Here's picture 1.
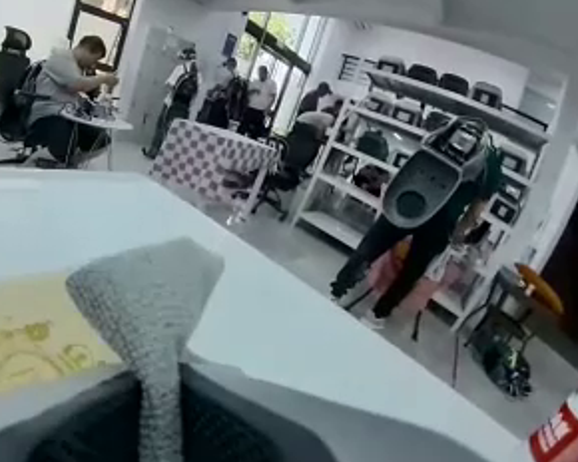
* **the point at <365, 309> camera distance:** 234 cm
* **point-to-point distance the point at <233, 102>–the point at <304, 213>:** 260 cm
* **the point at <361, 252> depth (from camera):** 200 cm
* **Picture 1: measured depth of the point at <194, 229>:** 44 cm
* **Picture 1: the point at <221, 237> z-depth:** 46 cm
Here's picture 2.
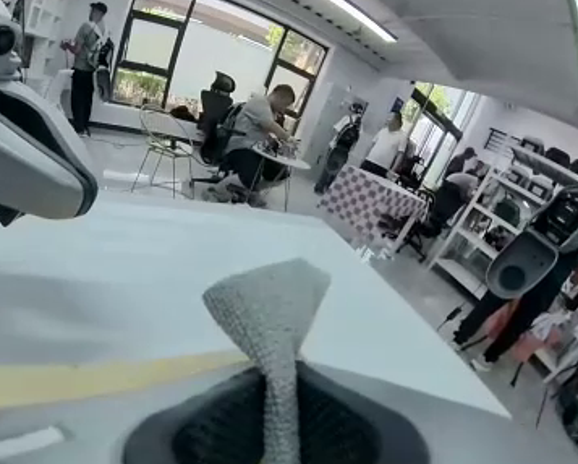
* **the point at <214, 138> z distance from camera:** 224 cm
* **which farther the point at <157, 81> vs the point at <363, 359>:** The point at <157, 81>
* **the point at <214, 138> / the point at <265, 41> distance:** 313 cm
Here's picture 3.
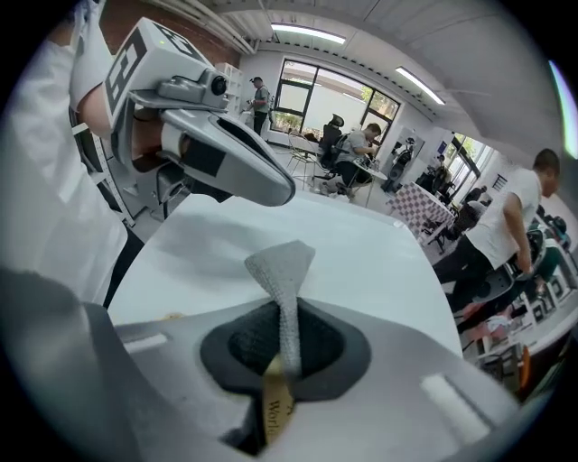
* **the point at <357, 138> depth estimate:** 169 cm
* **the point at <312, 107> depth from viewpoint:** 323 cm
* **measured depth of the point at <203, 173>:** 8 cm
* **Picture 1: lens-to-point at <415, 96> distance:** 339 cm
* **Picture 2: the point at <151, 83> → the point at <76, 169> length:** 482 cm
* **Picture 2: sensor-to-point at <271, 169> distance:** 229 cm
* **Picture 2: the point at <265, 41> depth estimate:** 390 cm
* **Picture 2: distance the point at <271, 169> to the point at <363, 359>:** 218 cm
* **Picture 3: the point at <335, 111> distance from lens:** 323 cm
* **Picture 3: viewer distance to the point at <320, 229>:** 27 cm
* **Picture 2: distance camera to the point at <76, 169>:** 10 cm
